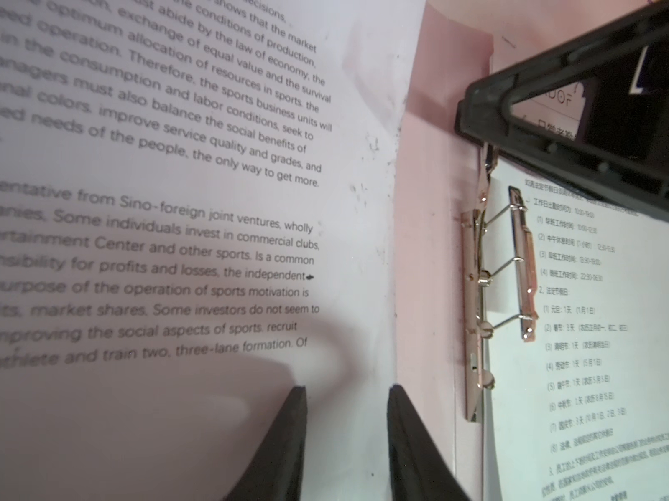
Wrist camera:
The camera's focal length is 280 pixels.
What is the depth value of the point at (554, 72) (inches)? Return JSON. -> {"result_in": 3.9}
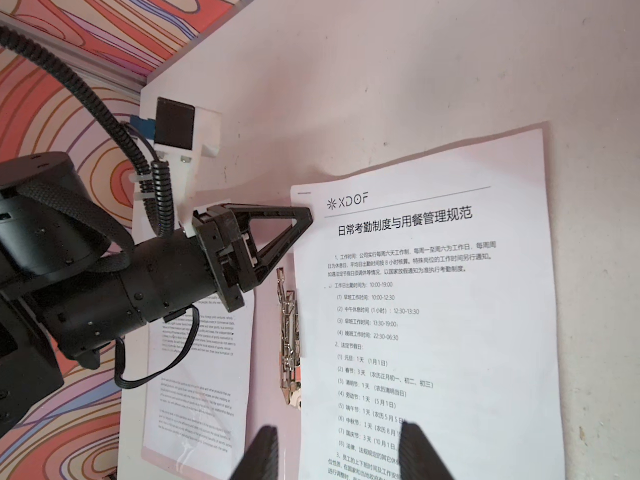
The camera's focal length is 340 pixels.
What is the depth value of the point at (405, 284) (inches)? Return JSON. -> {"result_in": 10.4}
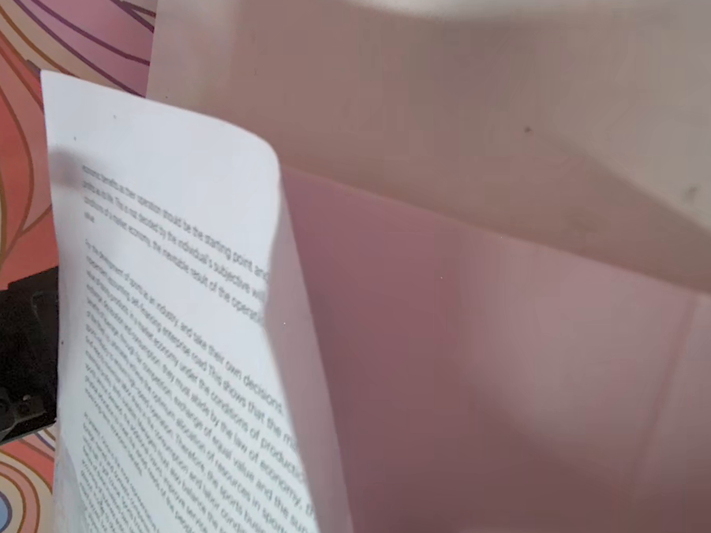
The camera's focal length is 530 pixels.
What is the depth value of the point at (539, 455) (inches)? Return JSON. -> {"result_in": 3.5}
